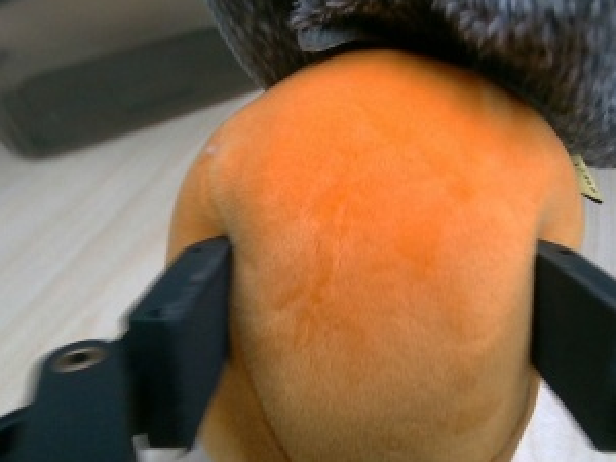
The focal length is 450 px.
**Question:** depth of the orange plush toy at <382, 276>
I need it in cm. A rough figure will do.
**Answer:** 7 cm

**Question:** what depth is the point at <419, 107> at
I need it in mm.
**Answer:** 83 mm

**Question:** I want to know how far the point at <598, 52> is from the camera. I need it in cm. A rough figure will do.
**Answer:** 10 cm

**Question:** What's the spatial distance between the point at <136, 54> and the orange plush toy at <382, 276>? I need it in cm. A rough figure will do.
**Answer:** 24 cm

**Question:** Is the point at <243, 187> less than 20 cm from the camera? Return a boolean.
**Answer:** true

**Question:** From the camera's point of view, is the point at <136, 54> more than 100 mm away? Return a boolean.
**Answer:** true

